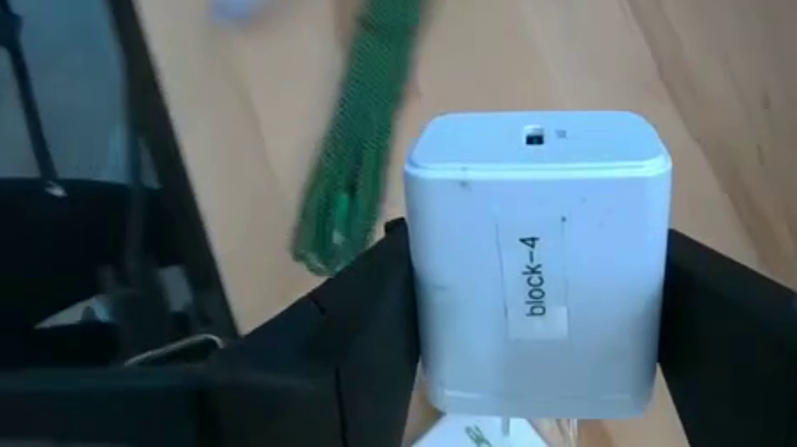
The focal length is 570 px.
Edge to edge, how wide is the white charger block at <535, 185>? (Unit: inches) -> 1.5 in, roughly.
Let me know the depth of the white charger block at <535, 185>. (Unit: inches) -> It's about 3.2 in away.
